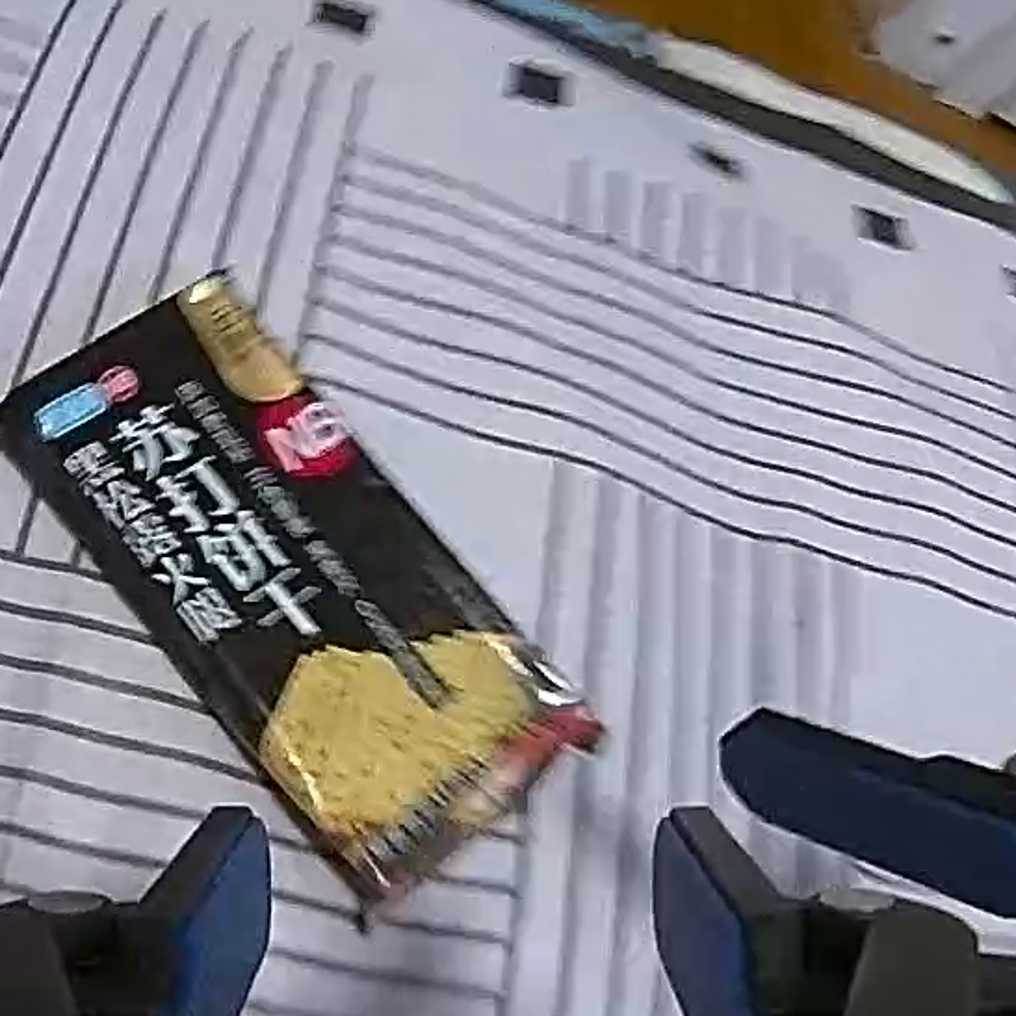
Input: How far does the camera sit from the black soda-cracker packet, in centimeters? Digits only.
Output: 24.9
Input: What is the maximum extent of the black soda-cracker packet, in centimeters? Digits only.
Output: 11.6
